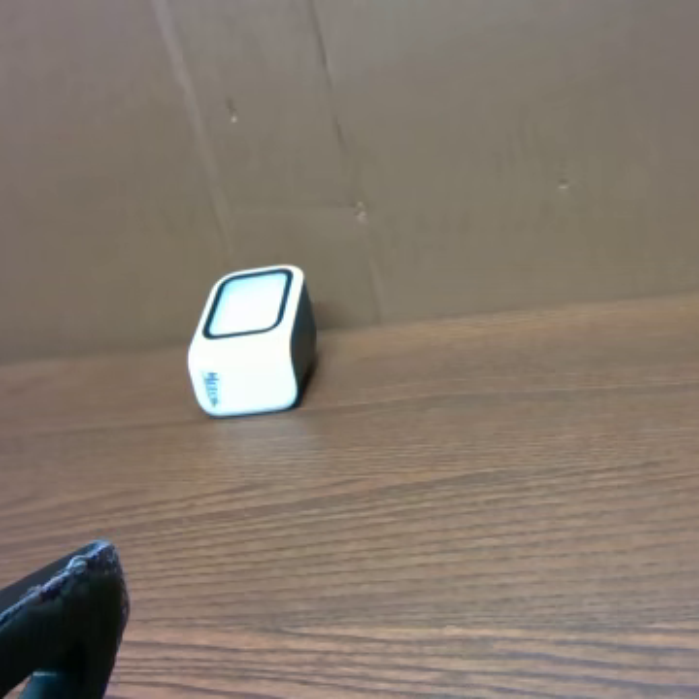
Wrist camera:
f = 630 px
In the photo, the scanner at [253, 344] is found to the left of the gripper.
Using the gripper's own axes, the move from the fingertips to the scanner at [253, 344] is 144 mm to the left, 142 mm down and 398 mm forward.
